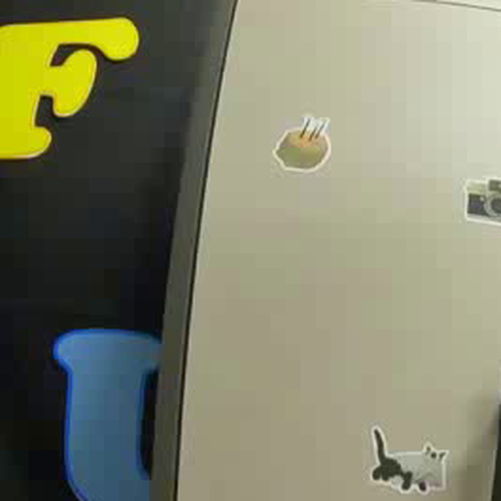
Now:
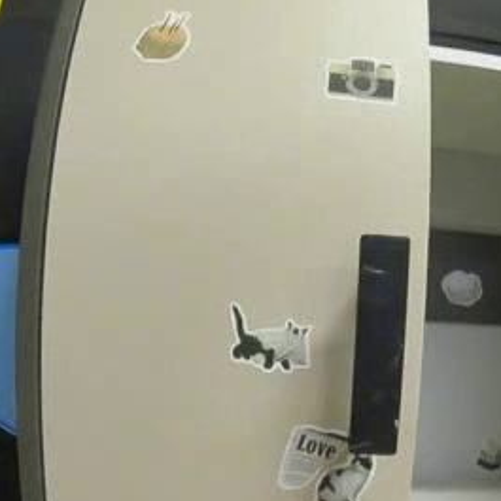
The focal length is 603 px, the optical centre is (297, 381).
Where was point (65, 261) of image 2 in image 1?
[204, 366]
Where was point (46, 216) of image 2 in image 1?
[188, 320]
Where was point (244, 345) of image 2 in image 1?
[384, 467]
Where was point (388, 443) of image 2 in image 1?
out of view
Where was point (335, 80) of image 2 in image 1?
[473, 201]
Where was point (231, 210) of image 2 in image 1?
[375, 330]
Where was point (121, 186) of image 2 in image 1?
[266, 299]
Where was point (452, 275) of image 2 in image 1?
out of view
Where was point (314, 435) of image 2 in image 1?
out of view
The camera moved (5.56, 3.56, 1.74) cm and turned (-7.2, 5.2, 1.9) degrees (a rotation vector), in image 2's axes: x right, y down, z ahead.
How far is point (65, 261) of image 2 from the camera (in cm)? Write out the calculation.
Same point in image 1: (204, 366)
Lens distortion: too large to triangulate
Estimated depth: about 37.0 cm
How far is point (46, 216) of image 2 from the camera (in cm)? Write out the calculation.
Same point in image 1: (188, 320)
Lens distortion: too large to triangulate
Estimated depth: about 36.7 cm
